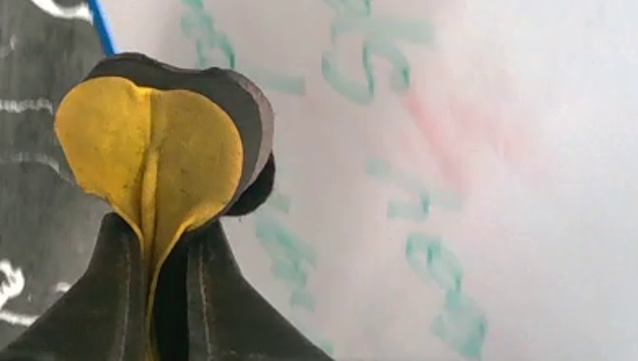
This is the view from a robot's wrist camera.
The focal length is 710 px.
Would you say the spot at column 8, row 325 or the spot at column 129, row 254 is farther from the camera?
Options: the spot at column 129, row 254 | the spot at column 8, row 325
the spot at column 8, row 325
Say the depth of the spot at column 8, row 226.
Options: 26.1 cm | 15.5 cm | 5.5 cm | 9.2 cm
26.1 cm
Can you tell how far the spot at column 4, row 180 is from the camera?
Options: 25.8 cm | 43.3 cm
25.8 cm
the spot at column 90, row 271 further from lens than the spot at column 230, row 337
Options: No | Yes
Yes
Can you tell how far the spot at column 198, row 206 is from the camera?
Options: 5.4 cm | 2.6 cm | 11.6 cm
11.6 cm
How far off is the spot at column 129, row 254 from the spot at column 198, row 206? (Unit: cm)
1.4 cm.
